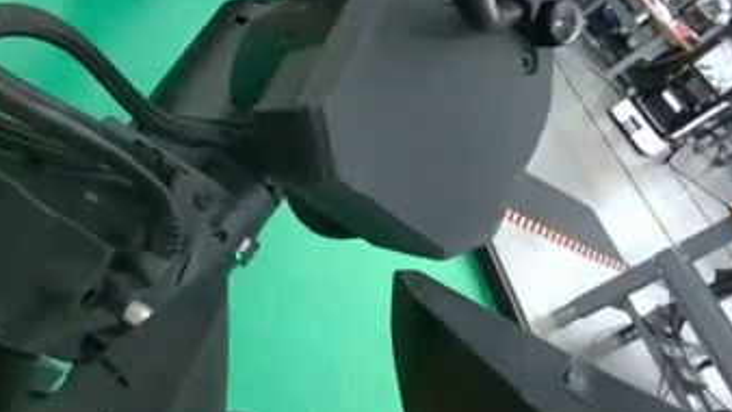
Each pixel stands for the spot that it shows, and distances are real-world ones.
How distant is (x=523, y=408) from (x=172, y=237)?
0.13m

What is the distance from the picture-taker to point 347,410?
48.5cm

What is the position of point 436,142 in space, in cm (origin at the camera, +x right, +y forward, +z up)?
(1.5, 16.1, 1.4)

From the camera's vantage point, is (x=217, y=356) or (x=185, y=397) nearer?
(x=185, y=397)

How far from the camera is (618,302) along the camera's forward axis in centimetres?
303.9

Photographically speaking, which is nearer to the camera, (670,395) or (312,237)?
(312,237)

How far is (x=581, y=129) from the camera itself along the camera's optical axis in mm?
4773

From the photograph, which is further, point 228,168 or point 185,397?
point 228,168

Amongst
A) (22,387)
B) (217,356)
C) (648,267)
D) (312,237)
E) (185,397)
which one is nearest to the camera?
(185,397)

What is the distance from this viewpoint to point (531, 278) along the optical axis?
3.08 meters

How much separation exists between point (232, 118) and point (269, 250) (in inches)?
13.00

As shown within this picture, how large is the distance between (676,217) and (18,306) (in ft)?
17.47

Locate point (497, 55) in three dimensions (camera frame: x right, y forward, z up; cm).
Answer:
(2.9, 16.7, 3.4)

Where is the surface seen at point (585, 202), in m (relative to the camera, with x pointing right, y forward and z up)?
(1.147, 4.028, 0.023)

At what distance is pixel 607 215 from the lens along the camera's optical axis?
4.11 metres

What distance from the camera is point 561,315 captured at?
3.04 m

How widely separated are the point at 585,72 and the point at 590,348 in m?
3.06

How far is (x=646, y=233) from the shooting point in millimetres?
4418

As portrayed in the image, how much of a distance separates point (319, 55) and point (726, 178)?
5553 millimetres

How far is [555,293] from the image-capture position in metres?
3.17

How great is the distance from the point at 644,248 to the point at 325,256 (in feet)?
13.02

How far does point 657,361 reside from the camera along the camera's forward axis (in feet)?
9.98

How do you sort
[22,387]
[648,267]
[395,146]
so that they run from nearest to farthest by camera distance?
[395,146]
[22,387]
[648,267]
